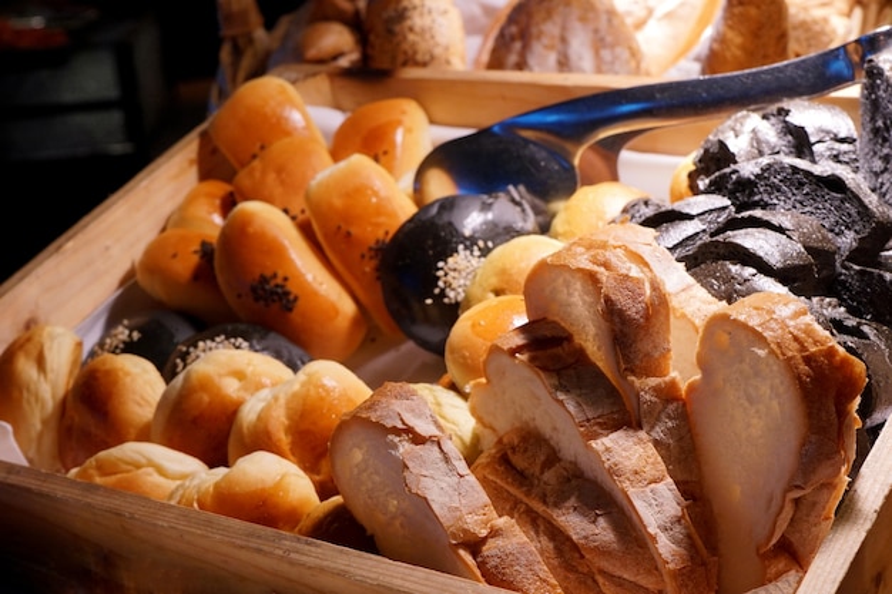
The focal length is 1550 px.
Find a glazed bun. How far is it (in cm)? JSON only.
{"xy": [359, 227], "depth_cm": 81.8}
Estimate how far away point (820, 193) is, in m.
0.685
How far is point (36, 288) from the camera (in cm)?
84.7
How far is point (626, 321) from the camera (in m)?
0.591
